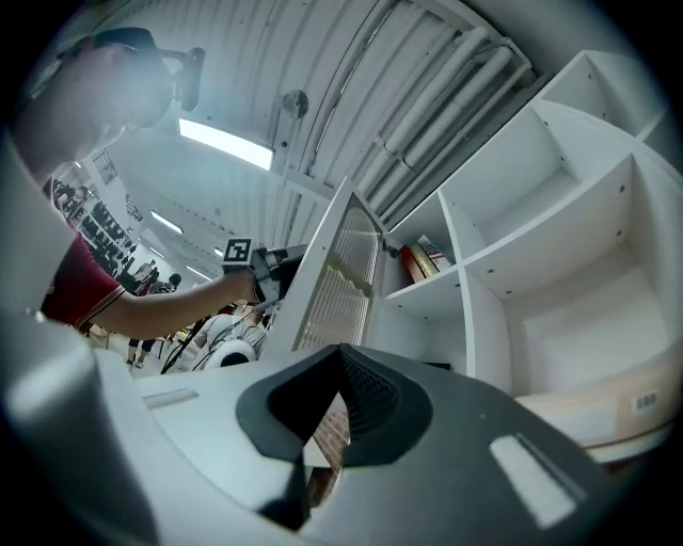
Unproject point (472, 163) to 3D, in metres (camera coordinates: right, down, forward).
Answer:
(0.382, -0.314, 0.351)

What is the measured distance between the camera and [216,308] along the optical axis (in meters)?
0.265

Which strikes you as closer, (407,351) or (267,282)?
(267,282)

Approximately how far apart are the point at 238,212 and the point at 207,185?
2.092 feet

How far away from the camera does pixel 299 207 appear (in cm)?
189.1

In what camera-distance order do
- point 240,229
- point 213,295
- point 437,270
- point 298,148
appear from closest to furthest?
point 213,295 → point 437,270 → point 298,148 → point 240,229

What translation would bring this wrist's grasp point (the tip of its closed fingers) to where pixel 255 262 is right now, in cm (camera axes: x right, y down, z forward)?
(-16.4, -6.5, 18.5)

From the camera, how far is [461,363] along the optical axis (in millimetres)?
350

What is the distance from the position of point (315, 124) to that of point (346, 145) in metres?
0.324

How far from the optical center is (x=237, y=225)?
243.7 cm

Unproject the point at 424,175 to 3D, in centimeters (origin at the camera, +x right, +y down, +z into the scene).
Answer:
(54.1, -62.9, 92.7)

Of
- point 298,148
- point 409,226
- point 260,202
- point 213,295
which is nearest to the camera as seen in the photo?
point 213,295

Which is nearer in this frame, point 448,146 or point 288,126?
point 448,146

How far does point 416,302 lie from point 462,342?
18.6cm

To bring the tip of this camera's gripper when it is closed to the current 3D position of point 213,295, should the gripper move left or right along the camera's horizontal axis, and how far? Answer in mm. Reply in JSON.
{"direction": "left", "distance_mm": 243}

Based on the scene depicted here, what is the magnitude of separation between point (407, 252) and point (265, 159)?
1.309 m

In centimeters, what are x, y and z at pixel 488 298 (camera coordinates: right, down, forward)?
(32.1, 6.5, 28.4)

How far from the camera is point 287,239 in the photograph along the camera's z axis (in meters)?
2.465

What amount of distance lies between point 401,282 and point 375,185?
1173mm

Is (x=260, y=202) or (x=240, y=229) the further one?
(x=240, y=229)

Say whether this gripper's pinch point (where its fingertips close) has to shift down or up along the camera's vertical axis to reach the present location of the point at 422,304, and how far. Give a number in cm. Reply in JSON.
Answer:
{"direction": "down", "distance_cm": 5.3}

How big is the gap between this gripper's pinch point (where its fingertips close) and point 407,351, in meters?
0.452

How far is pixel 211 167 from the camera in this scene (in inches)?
60.83

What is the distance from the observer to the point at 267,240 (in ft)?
8.577

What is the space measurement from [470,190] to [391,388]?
61.0 centimetres

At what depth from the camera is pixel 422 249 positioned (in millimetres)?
527

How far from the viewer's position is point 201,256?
384.2 centimetres
